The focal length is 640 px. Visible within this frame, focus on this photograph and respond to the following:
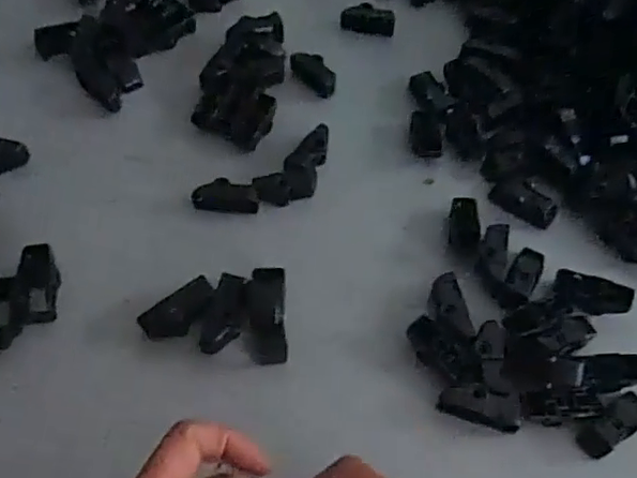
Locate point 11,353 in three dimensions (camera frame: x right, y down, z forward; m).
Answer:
(-0.194, 0.072, 0.399)

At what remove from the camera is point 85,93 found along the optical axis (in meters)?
0.506

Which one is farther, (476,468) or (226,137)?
(226,137)

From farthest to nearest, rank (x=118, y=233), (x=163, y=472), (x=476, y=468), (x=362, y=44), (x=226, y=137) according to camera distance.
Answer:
1. (x=362, y=44)
2. (x=226, y=137)
3. (x=118, y=233)
4. (x=476, y=468)
5. (x=163, y=472)

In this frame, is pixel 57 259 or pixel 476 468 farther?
pixel 57 259

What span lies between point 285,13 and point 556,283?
1.106 ft

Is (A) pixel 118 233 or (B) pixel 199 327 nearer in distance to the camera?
(B) pixel 199 327

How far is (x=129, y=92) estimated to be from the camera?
0.506 meters

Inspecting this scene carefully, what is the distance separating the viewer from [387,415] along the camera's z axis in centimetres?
36.7

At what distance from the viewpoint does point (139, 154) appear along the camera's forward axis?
47.0 centimetres

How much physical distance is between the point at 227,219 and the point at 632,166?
28.5 cm

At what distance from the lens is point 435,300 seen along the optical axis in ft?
1.324

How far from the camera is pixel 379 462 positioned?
0.351m

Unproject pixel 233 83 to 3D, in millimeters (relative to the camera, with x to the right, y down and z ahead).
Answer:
(-67, -123, 499)

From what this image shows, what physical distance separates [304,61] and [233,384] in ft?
0.880

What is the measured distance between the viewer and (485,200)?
1.469ft

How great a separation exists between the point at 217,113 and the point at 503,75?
226mm

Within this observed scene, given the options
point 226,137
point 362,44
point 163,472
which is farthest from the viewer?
point 362,44

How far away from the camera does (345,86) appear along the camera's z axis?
1.689 ft

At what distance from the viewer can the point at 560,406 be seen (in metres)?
0.369

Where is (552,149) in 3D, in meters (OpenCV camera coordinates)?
(0.168, -0.064, 0.458)

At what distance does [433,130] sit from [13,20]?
1.262 feet

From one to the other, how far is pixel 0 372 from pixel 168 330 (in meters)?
0.109
